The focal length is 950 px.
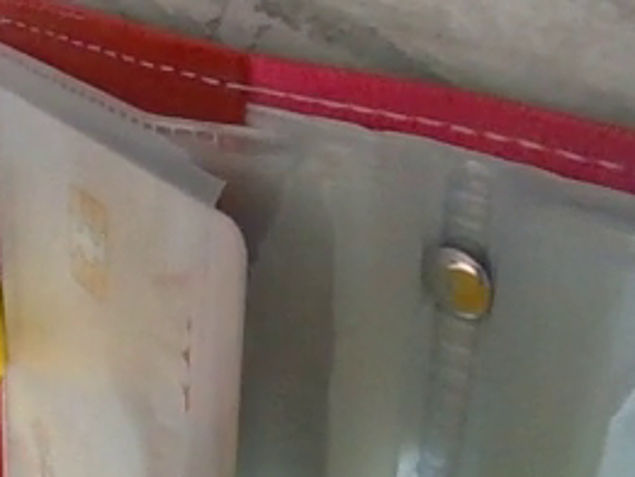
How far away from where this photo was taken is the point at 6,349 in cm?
12.8

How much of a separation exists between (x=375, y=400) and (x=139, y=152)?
0.034 meters

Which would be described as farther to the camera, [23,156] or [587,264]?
[23,156]

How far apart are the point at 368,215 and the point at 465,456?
2.4 centimetres

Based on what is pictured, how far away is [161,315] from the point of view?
0.314 ft

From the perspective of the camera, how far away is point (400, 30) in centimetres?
8.5

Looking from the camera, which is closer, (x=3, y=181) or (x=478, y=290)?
(x=478, y=290)

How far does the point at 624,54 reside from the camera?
75mm

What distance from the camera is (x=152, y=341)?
0.321 feet

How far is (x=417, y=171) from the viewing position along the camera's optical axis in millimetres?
85

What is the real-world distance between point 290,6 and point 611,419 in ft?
0.150

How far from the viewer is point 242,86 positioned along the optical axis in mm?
93

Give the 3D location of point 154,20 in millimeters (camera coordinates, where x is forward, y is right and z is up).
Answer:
(101, -18, 24)

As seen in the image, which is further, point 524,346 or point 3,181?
point 3,181

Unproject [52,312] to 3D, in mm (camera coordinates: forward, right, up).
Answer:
(116, -33, -9)

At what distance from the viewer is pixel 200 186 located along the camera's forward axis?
8.9cm
